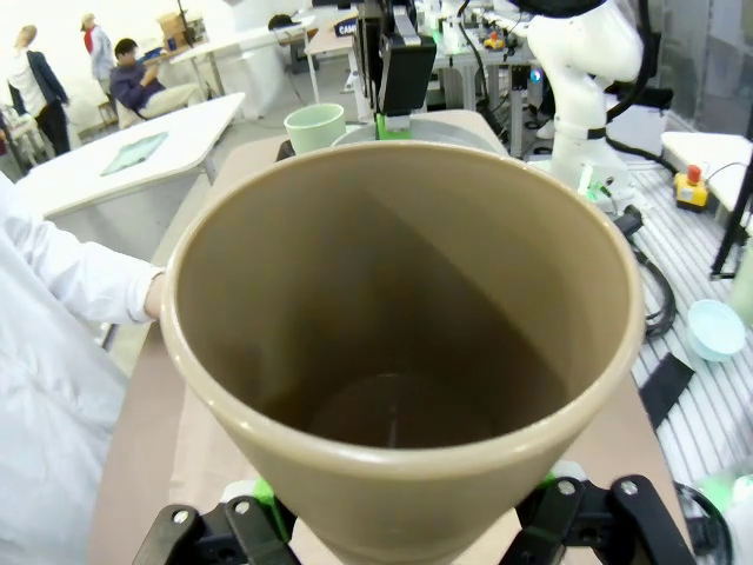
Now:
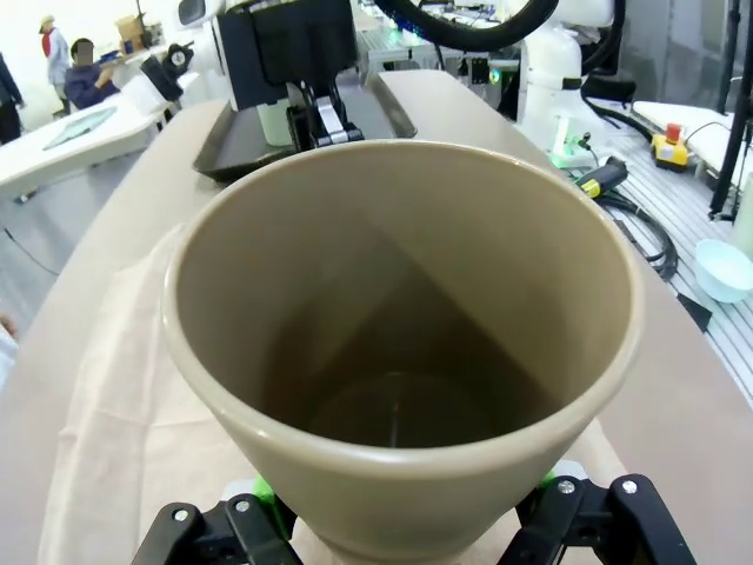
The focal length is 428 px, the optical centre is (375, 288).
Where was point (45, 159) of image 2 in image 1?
[104, 188]
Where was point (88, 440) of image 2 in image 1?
[199, 489]
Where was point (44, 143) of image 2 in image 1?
[100, 168]
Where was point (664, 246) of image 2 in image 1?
[665, 300]
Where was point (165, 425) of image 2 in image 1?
[252, 477]
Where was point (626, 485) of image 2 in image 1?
on the gripper
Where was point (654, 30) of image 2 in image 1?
[695, 28]
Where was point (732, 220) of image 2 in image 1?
[732, 278]
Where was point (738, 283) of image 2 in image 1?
[722, 348]
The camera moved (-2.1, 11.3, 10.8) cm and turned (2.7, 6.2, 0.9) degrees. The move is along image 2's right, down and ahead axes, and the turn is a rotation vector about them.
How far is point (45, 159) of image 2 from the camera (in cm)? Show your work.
In image 1: (104, 188)
Lens distortion: too large to triangulate
Estimated depth ≈ 85.5 cm
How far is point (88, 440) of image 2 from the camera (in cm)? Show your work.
In image 1: (199, 489)
Lens distortion: too large to triangulate
Estimated depth ≈ 21.1 cm
